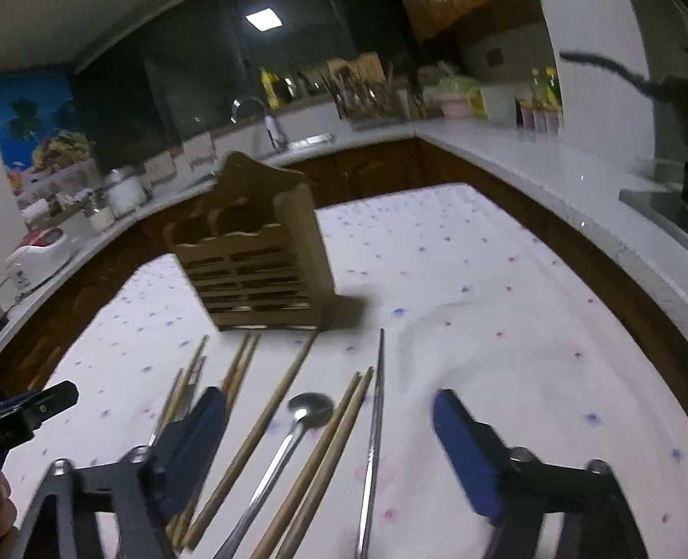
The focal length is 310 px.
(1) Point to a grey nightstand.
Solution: grey nightstand not found
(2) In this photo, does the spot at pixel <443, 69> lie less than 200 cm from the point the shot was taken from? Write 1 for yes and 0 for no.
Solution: 1
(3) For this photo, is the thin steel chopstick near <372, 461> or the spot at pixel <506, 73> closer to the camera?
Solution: thin steel chopstick near <372, 461>
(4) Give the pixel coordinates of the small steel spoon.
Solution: <270, 471>
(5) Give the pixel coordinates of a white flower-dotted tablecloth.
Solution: <498, 314>
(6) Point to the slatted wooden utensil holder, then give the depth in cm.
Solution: <260, 273>, 28.3 cm
